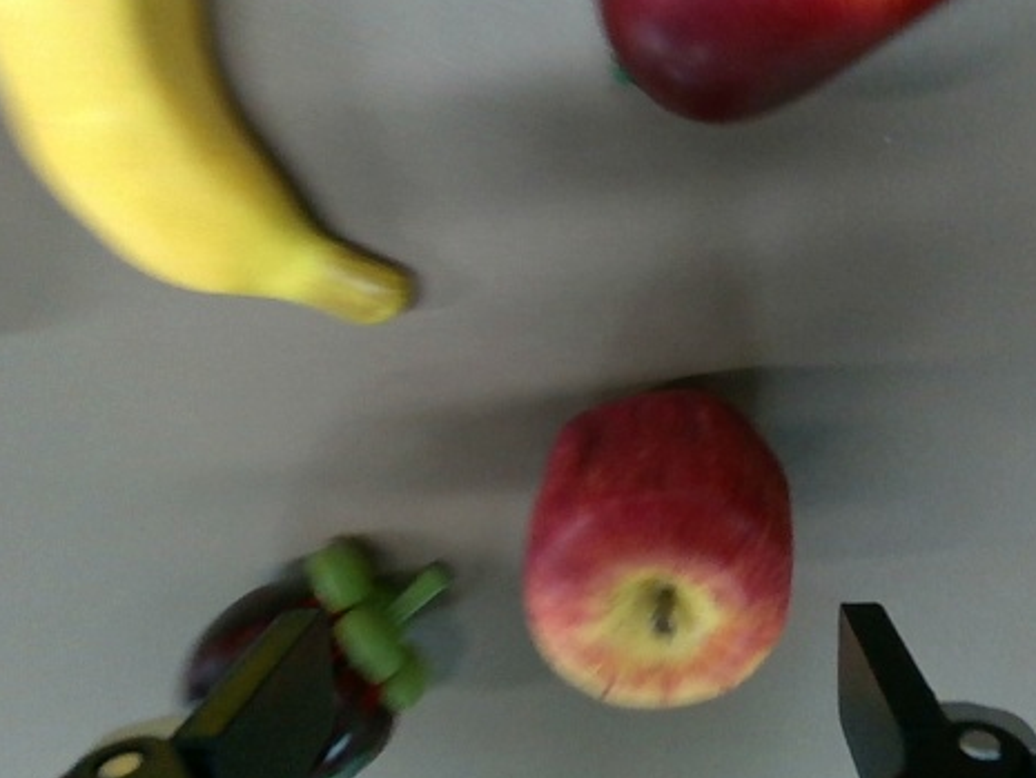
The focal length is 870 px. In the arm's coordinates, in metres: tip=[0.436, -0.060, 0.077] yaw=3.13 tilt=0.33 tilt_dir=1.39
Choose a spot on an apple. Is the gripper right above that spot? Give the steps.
Apple: pixel (660, 529)
Where the gripper would land: (605, 522)
Gap right in the picture: about 0.012 m
Gap up in the picture: about -0.001 m
Picture right, in the arm's axes = (cos(yaw), sin(yaw)) = (cos(3.13), sin(3.13)) = (-1.000, 0.012)
Picture up, in the arm's axes = (-sin(yaw), cos(yaw)) = (-0.012, -1.000)
Move = gap right * picture right + gap up * picture up = 0.012 * (-1.000, 0.012) + (-0.001) * (-0.012, -1.000) = (-0.012, 0.001) m
Goal = tip + move = (0.436, -0.060) + (-0.012, 0.001) = (0.424, -0.059) m
Distance to move = sqrt((-0.012)^2 + 0.001^2) = 0.012 m
Lined up (within 0.02 m)? 0.012 < 0.02, so yes
